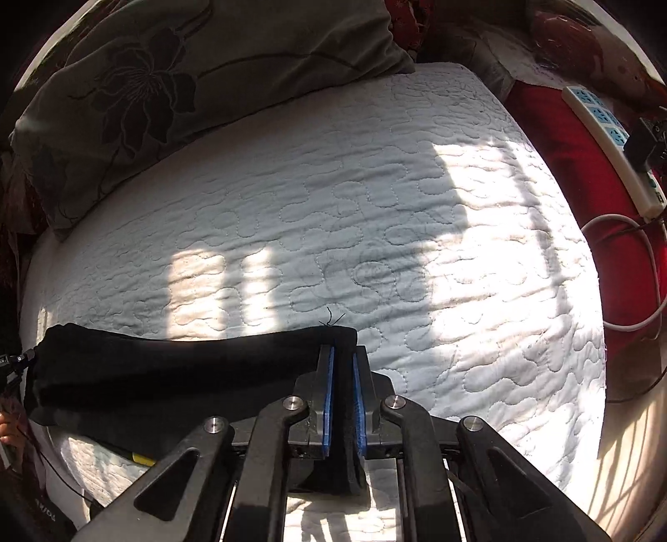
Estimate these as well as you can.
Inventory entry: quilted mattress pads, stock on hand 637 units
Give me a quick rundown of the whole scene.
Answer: A two-jaw gripper is over a bed with a white quilted cover, closing on one end of a folded black cloth. A grey pillow lies at the top left, and red fabric with a white electrical item and cable is off to the right. Bright sunlight falls in patches across the bed.
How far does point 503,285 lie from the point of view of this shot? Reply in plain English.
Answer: Maybe 13.6 centimetres.
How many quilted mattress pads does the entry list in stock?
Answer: The entry lists 637 units in stock.
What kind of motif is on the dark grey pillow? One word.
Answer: Floral
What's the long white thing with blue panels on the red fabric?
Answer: It's a power strip.
